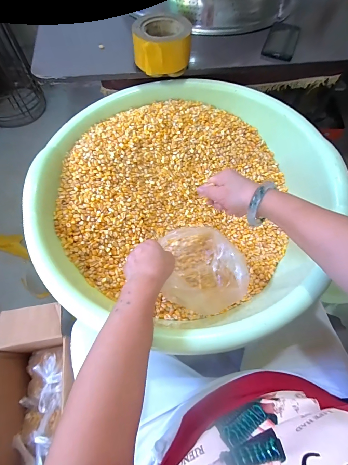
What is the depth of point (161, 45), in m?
0.49
